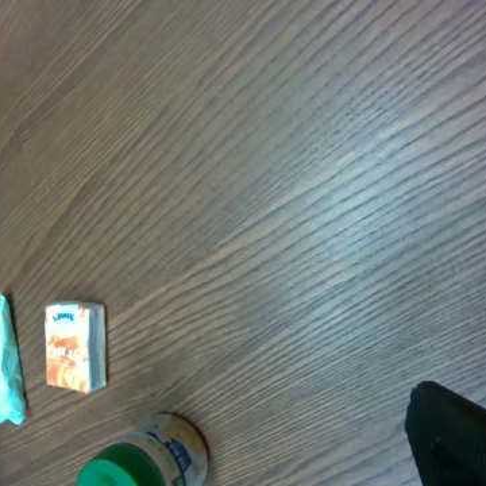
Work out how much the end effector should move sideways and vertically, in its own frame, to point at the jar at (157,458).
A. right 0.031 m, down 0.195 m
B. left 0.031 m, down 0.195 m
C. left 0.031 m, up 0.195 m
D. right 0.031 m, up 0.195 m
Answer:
B.
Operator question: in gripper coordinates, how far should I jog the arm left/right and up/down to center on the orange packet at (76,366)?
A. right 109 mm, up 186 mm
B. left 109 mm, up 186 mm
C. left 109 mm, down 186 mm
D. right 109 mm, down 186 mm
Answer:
C.
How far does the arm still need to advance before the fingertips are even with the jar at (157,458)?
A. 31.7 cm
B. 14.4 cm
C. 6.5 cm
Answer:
B.
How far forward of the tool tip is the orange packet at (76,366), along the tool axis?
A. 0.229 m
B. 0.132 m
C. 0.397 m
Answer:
A.
